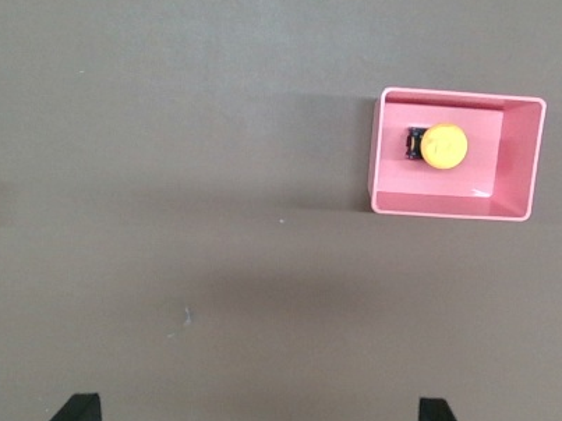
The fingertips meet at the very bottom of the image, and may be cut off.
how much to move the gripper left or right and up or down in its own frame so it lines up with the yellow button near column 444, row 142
13.4 centimetres to the right and 8.6 centimetres up.
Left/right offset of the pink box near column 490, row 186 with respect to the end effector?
20.6 centimetres to the right.
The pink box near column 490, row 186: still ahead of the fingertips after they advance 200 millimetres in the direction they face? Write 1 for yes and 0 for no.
1
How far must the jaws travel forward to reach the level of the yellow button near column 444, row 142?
30.0 centimetres.
